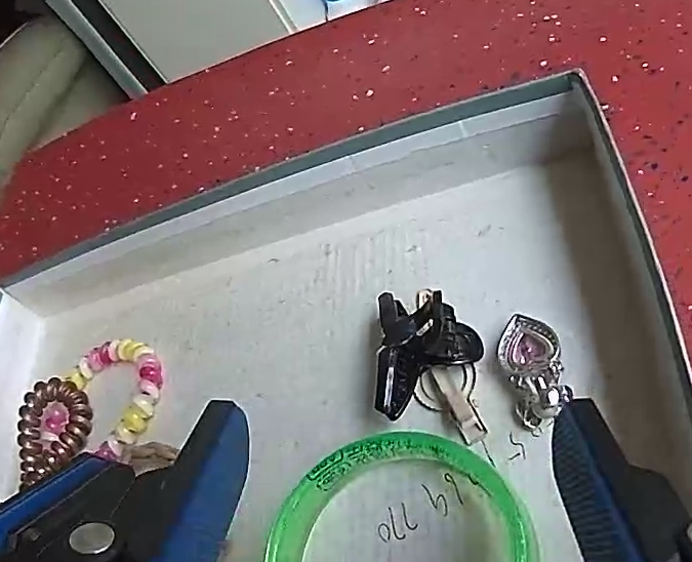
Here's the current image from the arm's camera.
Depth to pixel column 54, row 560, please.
7.3cm
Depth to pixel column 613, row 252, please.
17.8cm
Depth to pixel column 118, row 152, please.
37.9cm
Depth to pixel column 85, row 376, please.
26.1cm
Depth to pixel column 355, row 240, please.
23.2cm
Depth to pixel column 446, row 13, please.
29.4cm
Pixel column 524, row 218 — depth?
20.2cm
